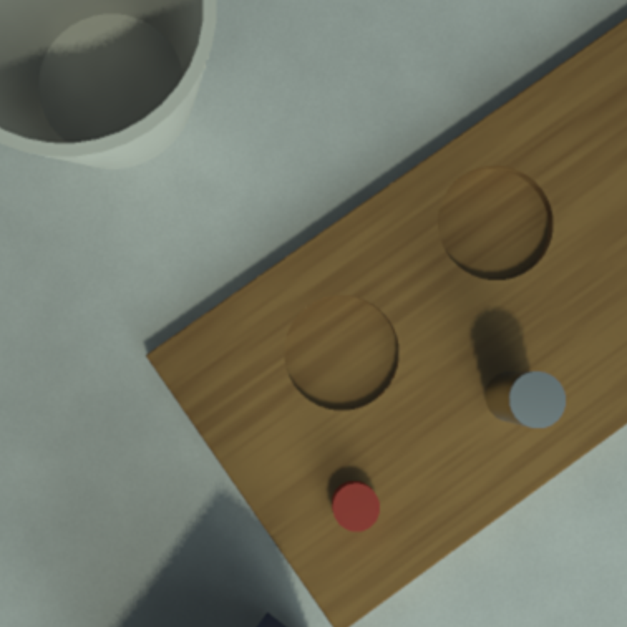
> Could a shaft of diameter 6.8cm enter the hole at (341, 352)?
No
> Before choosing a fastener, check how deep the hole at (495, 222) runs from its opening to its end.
About 0.6cm
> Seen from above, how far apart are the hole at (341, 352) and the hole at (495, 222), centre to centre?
About 5.6cm
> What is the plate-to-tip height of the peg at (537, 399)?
About 3.5cm
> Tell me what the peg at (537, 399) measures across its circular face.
About 1.4cm
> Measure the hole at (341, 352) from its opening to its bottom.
About 0.5cm
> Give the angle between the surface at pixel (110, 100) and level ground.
About 0 degrees
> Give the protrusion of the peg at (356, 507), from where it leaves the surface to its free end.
About 0.9cm
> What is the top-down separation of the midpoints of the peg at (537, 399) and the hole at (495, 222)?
About 4.8cm
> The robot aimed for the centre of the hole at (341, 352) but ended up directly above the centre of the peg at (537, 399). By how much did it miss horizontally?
About 4.8cm
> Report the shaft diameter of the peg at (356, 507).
About 1.3cm
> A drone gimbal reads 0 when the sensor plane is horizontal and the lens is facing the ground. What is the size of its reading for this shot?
About 3 degrees
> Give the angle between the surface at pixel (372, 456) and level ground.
About 0 degrees
